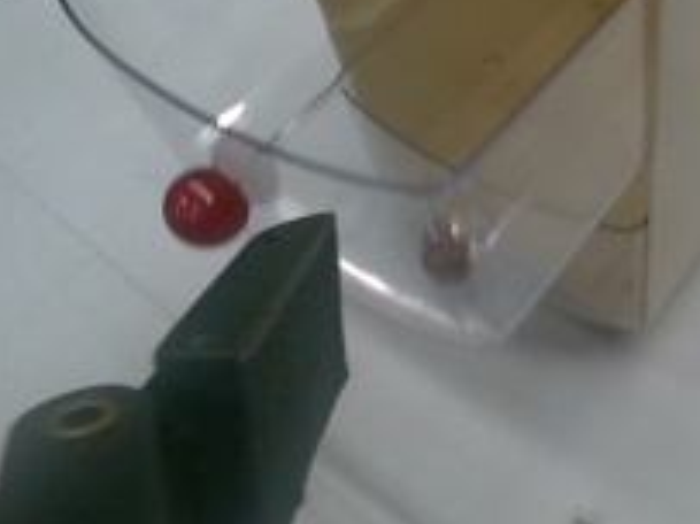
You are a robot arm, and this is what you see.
<question>More than 200 millimetres between the camera and the surface at (12, 253)? Answer yes or no.</question>
<answer>Yes.</answer>
<question>If you measured from the camera, how much farther would the surface at (608, 463) be than the surface at (194, 194)? Use mm.</question>
<answer>79 millimetres.</answer>
<question>between the surface at (532, 442) and the surface at (156, 201) which is further from camera</question>
<answer>The surface at (156, 201).</answer>
